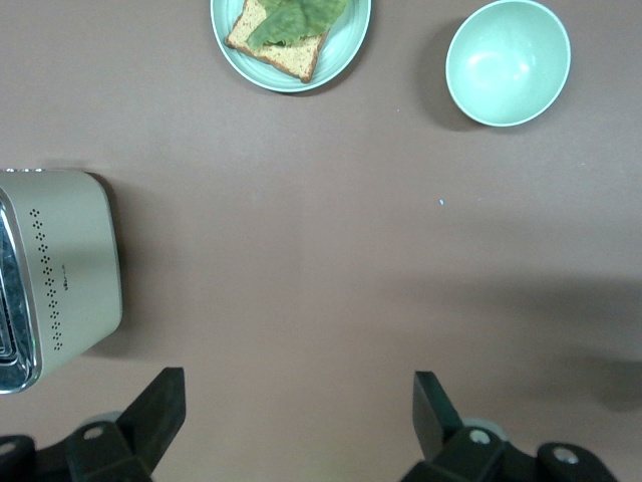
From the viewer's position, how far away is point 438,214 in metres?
0.53

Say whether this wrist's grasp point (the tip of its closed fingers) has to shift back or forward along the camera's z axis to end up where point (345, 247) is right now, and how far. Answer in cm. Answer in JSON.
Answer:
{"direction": "forward", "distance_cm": 38.2}

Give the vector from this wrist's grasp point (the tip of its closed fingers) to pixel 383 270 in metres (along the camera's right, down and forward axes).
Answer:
(0.094, -0.027, 0.384)

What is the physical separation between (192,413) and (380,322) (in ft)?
1.12

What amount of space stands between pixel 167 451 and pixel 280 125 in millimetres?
558

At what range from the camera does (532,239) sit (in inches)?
20.48

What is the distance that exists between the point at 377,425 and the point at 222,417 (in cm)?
24.7

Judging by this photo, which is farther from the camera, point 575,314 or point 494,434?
point 575,314

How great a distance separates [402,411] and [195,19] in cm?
62.4

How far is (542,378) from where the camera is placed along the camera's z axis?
0.56m

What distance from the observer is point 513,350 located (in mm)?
553

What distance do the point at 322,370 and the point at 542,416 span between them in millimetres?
331

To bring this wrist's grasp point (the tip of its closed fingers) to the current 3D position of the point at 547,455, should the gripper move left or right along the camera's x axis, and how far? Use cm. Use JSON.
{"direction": "right", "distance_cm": 6.7}

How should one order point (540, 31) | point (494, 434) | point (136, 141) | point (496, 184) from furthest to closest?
point (136, 141), point (496, 184), point (540, 31), point (494, 434)

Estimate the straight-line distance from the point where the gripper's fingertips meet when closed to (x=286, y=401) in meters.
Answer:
0.48

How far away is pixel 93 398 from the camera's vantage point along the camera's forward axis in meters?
0.64

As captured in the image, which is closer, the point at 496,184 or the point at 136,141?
the point at 496,184

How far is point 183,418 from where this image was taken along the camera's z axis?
153 mm

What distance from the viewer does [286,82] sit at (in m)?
0.50

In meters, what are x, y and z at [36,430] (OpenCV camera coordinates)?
(-0.490, 0.315, 0.658)

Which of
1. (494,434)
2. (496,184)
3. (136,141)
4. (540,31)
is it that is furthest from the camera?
(136,141)

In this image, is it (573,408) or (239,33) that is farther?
(573,408)

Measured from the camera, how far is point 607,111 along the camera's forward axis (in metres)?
0.48

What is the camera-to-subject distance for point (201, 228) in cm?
56.1

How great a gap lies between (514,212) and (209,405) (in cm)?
53.9

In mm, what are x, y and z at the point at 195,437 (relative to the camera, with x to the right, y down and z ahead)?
(-211, 314, 632)

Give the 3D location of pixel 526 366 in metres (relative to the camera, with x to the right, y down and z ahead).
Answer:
(0.291, 0.174, 0.556)
